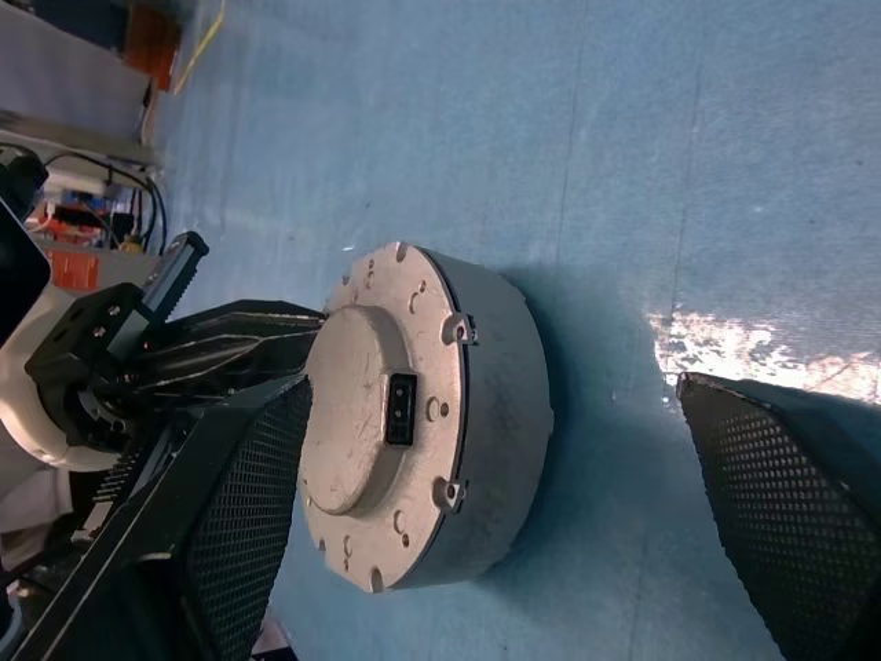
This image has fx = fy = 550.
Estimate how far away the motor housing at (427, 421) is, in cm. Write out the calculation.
True span: about 8.4 cm
Endpoints: (415, 587), (440, 255)
Apparent span = sqrt((440 - 415)^2 + (587 - 255)^2) = 333 px
Depth = focal length * true span / apparent span = 550 * 8.4 / 333 = 13.9 cm
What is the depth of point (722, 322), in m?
0.113
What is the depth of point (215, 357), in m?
0.169
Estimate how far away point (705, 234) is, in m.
0.116
